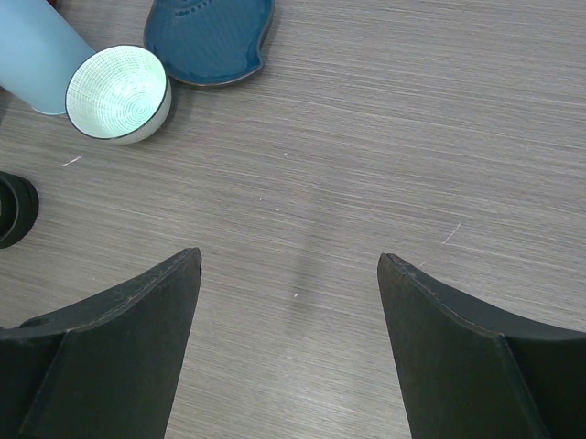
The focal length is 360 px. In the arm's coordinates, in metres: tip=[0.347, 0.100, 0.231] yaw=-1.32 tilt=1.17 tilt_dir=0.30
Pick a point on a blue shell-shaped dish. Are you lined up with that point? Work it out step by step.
Blue shell-shaped dish: at (206, 41)
Where the gripper would land if it went straight down: (316, 300)
Error right in the image ≈ -0.126 m
Error up in the image ≈ 0.295 m
Image right, in the arm's axes = (cos(yaw), sin(yaw)) = (cos(-1.32), sin(-1.32)) = (0.248, -0.969)
Image up, in the arm's axes = (-sin(yaw), cos(yaw)) = (0.969, 0.248)
Move = error right × image right + error up × image up = -0.126 × (0.248, -0.969) + 0.295 × (0.969, 0.248) = (0.255, 0.195) m
New position = tip + move = (0.347, 0.100) + (0.255, 0.195) = (0.602, 0.295) m
Length of the move = √(0.255² + 0.195²) = 0.321 m
Lined up (within 0.02 m)? 0.321 ≥ 0.02, so no
